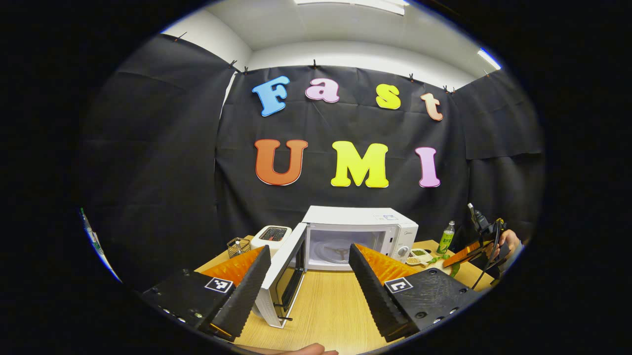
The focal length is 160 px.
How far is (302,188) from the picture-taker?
0.866 m

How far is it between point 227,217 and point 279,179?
0.440m

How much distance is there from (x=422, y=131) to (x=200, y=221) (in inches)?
59.93

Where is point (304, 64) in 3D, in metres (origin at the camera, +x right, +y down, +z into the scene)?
(-0.071, -0.990, 0.883)

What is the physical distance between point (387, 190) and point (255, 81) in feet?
3.997

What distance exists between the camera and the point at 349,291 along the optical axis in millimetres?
376

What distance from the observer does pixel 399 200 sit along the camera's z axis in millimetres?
823

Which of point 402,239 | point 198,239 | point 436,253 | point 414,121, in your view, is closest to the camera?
point 402,239

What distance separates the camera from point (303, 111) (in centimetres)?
88.3

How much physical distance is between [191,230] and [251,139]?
0.705 metres

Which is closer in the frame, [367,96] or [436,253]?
[436,253]

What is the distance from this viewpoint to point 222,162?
82.7cm

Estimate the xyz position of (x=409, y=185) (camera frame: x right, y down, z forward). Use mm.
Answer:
(564, 35, 820)

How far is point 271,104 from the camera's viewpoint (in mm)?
872

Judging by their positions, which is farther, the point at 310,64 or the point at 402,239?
the point at 310,64

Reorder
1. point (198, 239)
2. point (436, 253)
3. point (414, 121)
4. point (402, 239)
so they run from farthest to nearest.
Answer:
point (414, 121), point (198, 239), point (436, 253), point (402, 239)

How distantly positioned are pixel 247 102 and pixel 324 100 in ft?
1.666

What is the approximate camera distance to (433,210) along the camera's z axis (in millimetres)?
797

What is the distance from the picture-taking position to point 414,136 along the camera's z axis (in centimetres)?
82.6

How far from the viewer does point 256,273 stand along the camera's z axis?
0.302 feet

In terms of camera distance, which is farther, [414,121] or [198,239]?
[414,121]

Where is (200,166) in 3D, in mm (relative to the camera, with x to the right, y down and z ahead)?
(-638, -87, 719)

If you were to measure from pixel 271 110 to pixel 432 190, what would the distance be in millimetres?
1170
